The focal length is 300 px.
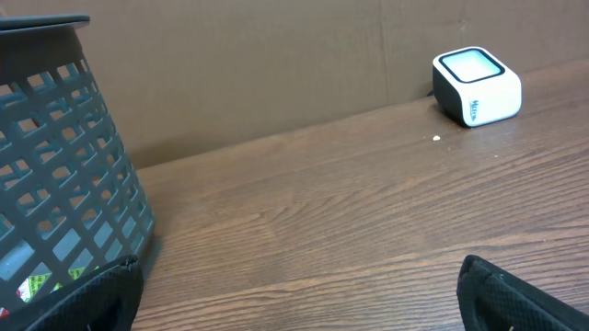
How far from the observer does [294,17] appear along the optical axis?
537 millimetres

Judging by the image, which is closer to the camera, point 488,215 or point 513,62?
point 488,215

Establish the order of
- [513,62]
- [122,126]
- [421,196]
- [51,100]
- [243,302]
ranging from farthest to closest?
[122,126], [513,62], [421,196], [243,302], [51,100]

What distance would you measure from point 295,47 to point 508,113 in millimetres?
373

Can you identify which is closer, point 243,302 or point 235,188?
point 243,302

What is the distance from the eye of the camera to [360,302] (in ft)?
0.874

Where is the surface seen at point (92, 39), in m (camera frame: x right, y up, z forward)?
(-0.384, 0.240, 0.556)

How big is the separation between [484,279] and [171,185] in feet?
1.829

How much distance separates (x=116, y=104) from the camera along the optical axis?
0.621 metres

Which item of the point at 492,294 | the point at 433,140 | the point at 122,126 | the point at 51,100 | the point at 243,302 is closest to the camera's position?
the point at 492,294

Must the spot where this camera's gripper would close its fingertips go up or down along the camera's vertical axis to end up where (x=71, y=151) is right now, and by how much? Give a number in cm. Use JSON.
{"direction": "up", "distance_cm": 4.7}

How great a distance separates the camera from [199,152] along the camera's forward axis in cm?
67.9

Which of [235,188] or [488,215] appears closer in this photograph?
[488,215]

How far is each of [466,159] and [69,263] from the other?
44.8 cm

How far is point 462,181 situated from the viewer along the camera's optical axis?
364 millimetres

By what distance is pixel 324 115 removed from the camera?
2.080 ft

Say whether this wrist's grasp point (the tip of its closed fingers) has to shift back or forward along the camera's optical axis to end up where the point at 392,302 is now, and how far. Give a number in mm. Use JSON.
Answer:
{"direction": "forward", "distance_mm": 164}

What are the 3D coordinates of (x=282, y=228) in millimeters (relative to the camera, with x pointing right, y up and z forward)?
(-18, -78, 378)

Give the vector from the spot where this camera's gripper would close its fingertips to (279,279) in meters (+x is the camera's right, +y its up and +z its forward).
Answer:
(-0.017, -0.084, 0.215)

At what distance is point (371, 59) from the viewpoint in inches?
22.63

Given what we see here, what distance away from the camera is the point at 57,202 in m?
0.235

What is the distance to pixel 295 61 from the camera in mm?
577

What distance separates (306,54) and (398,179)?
0.311 meters

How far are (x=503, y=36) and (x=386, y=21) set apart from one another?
228 millimetres

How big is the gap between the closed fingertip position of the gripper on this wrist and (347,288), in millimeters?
209

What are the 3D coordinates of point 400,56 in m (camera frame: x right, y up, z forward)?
(0.201, 0.212, 0.573)

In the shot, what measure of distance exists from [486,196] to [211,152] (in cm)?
50.8
